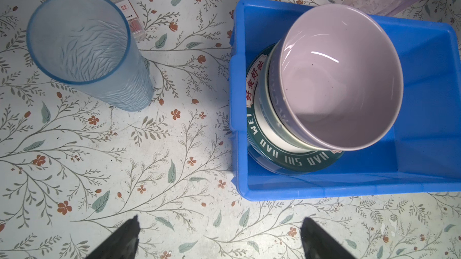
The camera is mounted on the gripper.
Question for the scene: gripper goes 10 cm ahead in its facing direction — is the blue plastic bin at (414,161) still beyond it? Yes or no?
yes
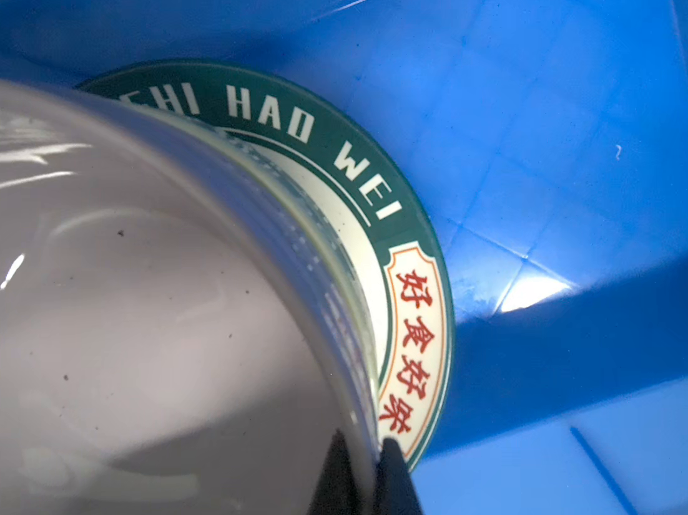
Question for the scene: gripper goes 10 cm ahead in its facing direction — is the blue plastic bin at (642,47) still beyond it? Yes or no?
yes
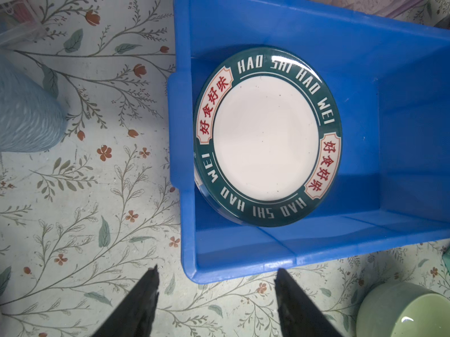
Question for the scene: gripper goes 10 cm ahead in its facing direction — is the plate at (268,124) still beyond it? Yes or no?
yes
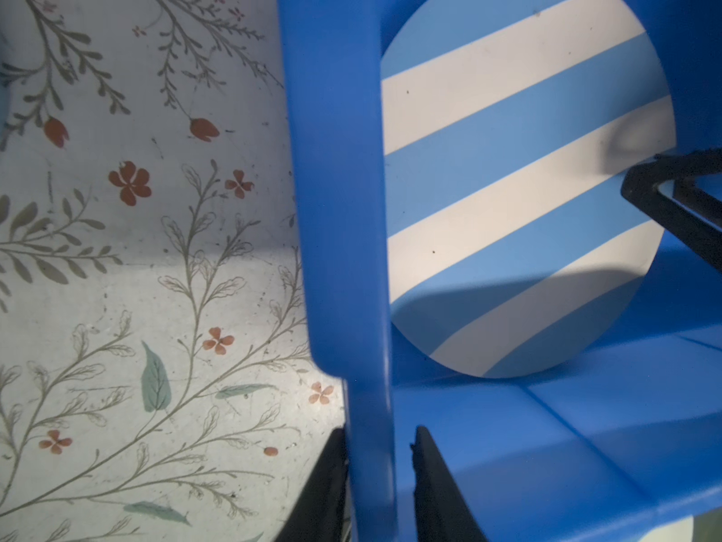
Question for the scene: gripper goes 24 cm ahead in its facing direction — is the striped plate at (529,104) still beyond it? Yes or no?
no
